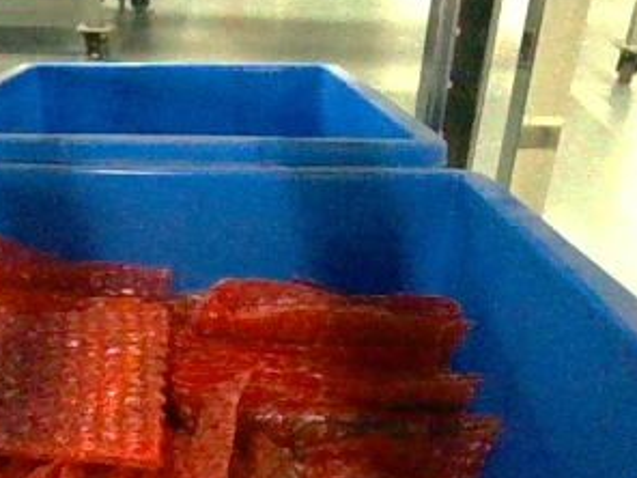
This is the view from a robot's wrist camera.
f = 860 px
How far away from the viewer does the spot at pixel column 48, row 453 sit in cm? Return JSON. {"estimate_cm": 33.0}
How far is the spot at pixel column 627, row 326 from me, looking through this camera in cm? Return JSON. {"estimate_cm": 30.6}
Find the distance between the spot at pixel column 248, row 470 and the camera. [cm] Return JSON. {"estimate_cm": 37.3}
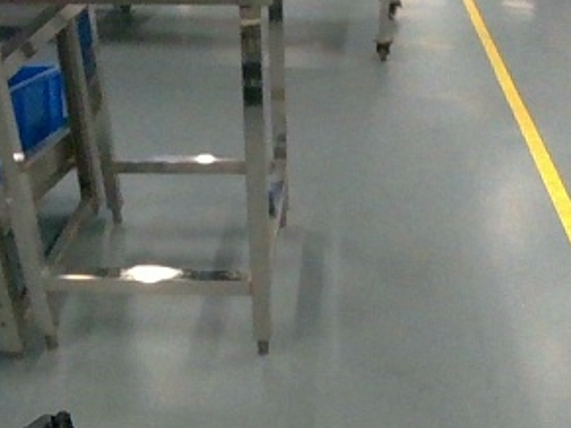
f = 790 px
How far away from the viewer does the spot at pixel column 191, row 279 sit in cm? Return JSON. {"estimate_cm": 160.7}
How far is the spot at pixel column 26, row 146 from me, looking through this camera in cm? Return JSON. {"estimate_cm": 205.0}
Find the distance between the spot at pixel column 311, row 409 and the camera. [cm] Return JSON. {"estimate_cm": 153.6}
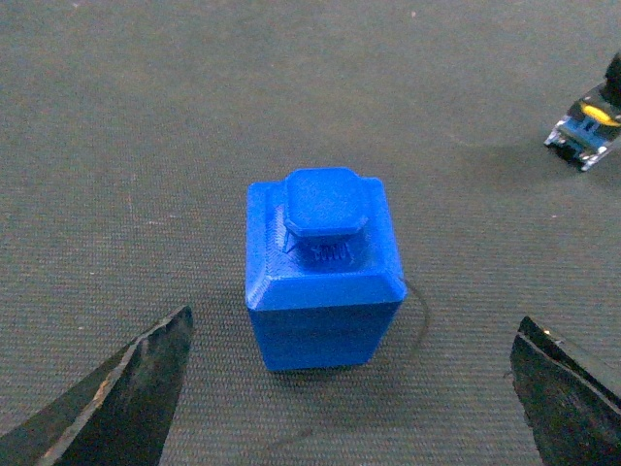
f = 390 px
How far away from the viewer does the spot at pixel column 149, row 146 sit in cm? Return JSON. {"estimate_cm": 24.6}
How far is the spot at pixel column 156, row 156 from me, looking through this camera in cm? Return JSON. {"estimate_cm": 24.1}
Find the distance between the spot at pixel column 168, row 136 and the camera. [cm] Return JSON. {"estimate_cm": 25.1}
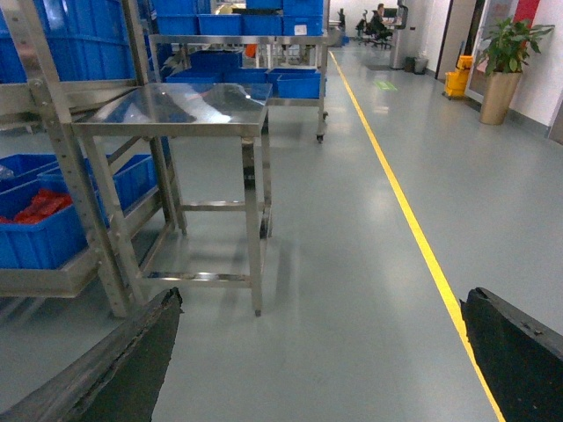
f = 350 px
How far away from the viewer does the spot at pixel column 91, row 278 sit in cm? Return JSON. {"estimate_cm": 121.6}
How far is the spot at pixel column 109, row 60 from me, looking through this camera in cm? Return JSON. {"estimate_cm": 138.6}
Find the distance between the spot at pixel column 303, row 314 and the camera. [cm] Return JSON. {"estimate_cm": 142.9}
